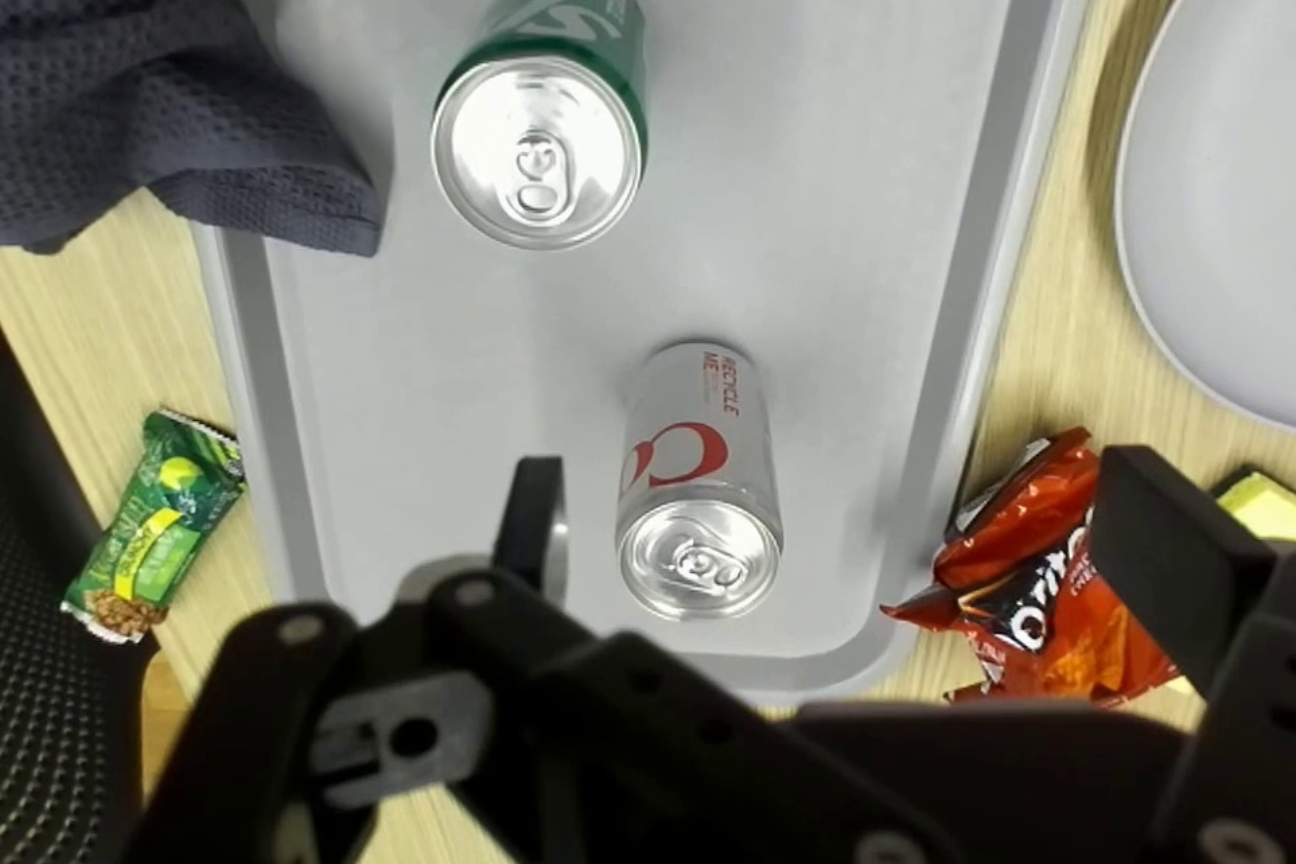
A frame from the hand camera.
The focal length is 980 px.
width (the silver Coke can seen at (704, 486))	5cm
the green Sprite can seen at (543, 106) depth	24cm
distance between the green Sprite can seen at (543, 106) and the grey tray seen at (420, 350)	18cm
